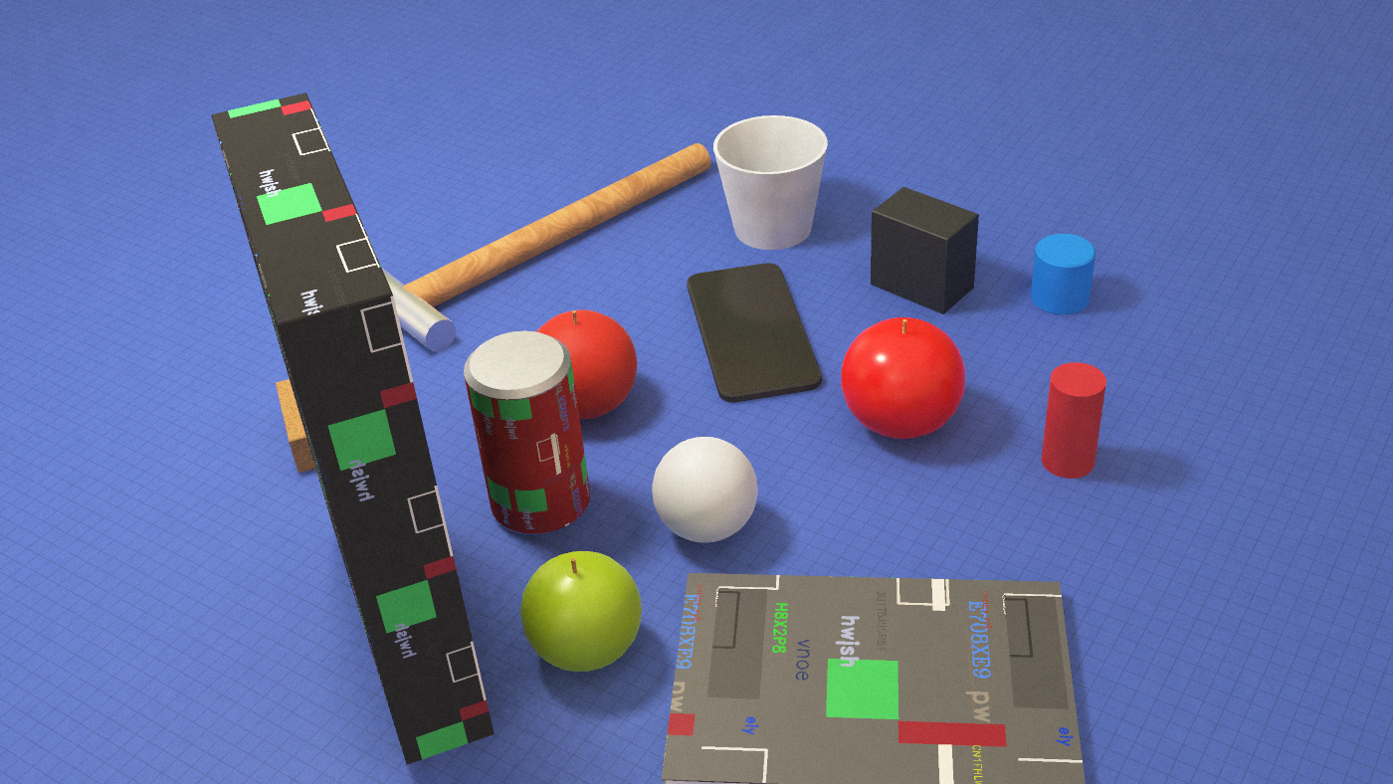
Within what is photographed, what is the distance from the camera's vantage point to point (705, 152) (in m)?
1.304

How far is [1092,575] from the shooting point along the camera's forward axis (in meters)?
0.932

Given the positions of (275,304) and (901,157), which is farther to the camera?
(901,157)

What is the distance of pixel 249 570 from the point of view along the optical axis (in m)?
0.979

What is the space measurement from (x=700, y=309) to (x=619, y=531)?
232 millimetres

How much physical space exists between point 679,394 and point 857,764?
348 mm

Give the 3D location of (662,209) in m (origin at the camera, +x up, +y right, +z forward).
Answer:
(0.153, -0.029, 1.279)

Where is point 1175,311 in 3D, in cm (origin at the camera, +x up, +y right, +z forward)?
(5.9, 35.5, 112.9)

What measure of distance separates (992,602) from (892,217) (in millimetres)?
338

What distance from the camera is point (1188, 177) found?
126.8 centimetres

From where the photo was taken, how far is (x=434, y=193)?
4.333ft

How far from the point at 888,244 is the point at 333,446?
1.816ft

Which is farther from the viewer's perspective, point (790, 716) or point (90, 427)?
point (90, 427)

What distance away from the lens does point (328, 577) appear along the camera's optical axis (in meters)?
0.970

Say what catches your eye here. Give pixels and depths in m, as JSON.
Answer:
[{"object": "phone", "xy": [752, 333], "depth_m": 1.126}, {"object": "box", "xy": [923, 249], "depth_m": 1.120}]

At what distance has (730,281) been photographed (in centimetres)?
117.9

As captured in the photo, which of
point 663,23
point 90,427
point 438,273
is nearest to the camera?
point 90,427

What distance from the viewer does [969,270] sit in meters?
1.148
